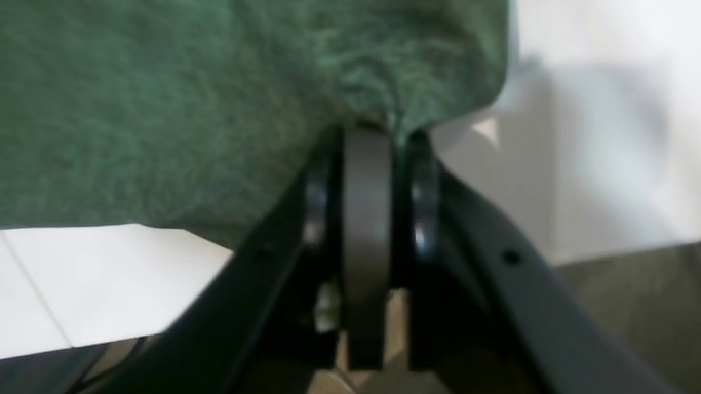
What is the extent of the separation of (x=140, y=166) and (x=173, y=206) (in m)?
0.01

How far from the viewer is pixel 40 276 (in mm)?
191

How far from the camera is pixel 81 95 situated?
0.15 metres

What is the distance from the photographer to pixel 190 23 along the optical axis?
0.14 metres

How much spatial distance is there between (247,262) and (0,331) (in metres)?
0.17

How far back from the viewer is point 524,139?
14.7 cm

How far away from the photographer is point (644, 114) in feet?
0.46

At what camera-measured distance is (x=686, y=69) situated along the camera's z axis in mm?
133

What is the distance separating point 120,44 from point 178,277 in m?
0.07

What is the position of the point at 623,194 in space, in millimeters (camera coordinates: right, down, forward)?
(74, -1, 148)

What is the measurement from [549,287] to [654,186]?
91 mm

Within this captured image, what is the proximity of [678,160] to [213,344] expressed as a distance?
0.13 meters

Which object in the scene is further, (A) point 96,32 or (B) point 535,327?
(A) point 96,32

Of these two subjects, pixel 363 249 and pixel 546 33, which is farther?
pixel 546 33

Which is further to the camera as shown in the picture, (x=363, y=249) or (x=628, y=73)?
(x=628, y=73)

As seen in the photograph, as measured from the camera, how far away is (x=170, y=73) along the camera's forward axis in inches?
5.71

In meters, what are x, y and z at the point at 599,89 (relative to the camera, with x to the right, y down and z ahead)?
(0.063, -0.027, 0.139)

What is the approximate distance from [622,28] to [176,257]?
5.55 inches

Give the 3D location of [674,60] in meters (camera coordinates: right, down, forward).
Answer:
(0.079, -0.033, 0.133)

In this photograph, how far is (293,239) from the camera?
89mm

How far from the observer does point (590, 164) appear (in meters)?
0.15
